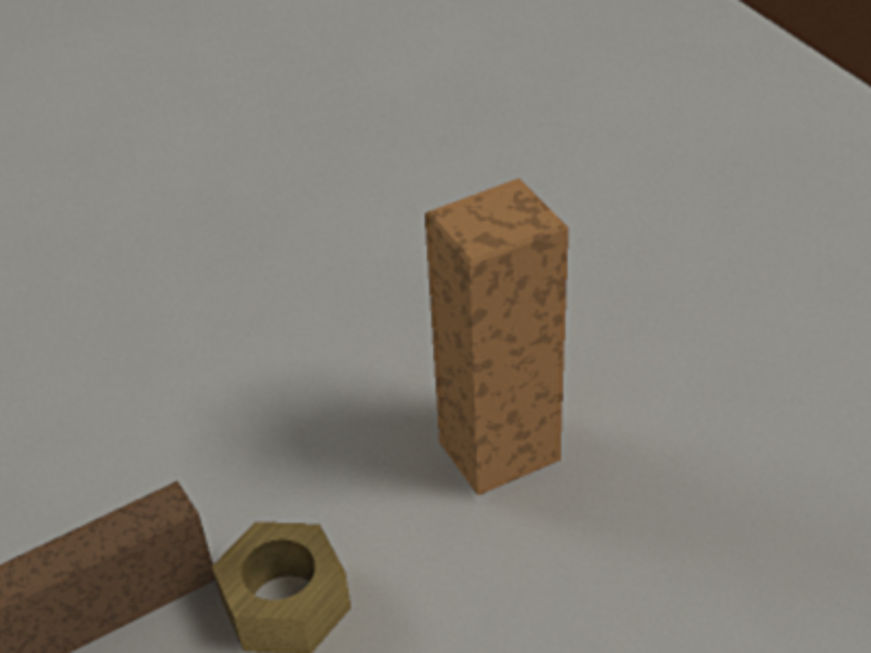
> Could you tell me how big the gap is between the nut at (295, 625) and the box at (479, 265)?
0.04 m
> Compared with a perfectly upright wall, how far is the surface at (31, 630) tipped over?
0 deg
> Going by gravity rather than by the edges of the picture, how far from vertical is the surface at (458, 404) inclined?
0 deg
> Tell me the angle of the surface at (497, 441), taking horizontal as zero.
90 deg
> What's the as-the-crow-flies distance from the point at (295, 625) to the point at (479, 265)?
0.08 m
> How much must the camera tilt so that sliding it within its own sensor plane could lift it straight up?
42 deg
